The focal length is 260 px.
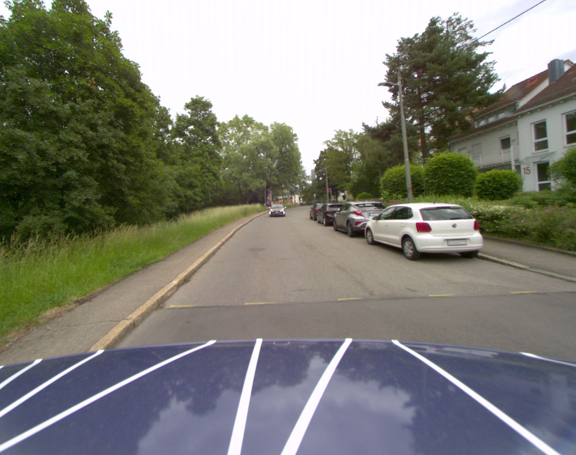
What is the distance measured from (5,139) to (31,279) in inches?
159

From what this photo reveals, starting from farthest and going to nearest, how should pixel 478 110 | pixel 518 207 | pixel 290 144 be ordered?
pixel 290 144
pixel 478 110
pixel 518 207

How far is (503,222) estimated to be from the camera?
23.9 feet

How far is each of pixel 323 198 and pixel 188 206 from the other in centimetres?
1309

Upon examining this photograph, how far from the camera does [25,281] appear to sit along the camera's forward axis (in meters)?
4.25

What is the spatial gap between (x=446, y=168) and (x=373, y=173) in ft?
73.2

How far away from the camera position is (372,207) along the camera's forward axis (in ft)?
30.8

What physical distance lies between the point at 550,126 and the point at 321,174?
204 ft

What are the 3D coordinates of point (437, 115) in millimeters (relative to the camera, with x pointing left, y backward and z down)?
(-13845, -25804, -10568)

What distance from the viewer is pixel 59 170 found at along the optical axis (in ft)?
23.2

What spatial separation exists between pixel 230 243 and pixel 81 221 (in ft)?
18.4

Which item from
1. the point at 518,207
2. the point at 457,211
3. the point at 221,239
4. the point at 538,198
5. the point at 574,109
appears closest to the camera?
the point at 457,211

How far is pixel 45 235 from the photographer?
7.05 m

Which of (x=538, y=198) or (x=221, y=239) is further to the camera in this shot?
(x=221, y=239)

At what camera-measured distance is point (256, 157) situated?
49.3m

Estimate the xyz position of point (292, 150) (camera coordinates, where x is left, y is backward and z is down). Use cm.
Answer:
(-57, -5251, -1543)

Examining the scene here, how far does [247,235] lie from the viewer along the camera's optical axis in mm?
14061

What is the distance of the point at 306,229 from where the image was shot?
919 centimetres

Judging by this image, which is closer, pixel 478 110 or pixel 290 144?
pixel 478 110

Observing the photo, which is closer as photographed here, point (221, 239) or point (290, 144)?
point (221, 239)

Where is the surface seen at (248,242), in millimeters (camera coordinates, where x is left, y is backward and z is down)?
(1849, -11740, 656)

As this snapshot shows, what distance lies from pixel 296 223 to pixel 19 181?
9.05m

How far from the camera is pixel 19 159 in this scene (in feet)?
19.3
